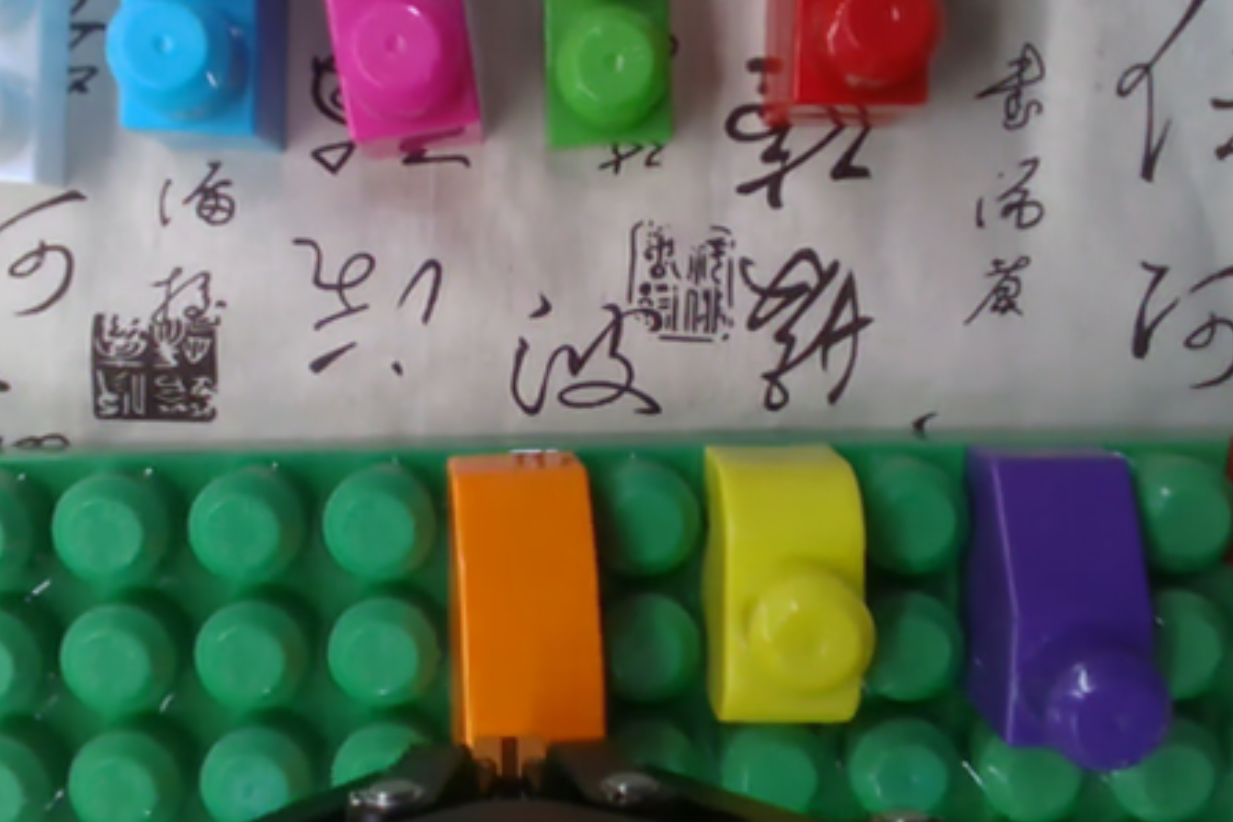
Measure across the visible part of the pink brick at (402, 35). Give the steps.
Real size ≈ 2.9 cm
Edges: (335, 47), (463, 26)
Size in pixels = √((463 - 335)² + (47 - 26)²) = 130 px
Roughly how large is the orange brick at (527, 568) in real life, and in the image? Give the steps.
Real size ≈ 6.4 cm
Edges: (526, 453), (529, 734)
Size in pixels = √((529 - 526)² + (734 - 453)²) = 281 px
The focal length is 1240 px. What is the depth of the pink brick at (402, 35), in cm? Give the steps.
Distance from the camera = focal length × real size / size in pixels = 1240 × 2.9 / 130 = 27.7 cm
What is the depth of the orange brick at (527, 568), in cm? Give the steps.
Distance from the camera = focal length × real size / size in pixels = 1240 × 6.4 / 281 = 28.2 cm
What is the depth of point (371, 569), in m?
0.296
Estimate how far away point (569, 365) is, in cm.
32.7
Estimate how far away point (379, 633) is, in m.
0.296
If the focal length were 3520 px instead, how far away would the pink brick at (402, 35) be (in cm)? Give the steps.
Distance from the camera = focal length × real size / size in pixels = 3520 × 2.9 / 130 = 78.5 cm
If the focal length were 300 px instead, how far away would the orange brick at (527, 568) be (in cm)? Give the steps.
Distance from the camera = focal length × real size / size in pixels = 300 × 6.4 / 281 = 6.8 cm
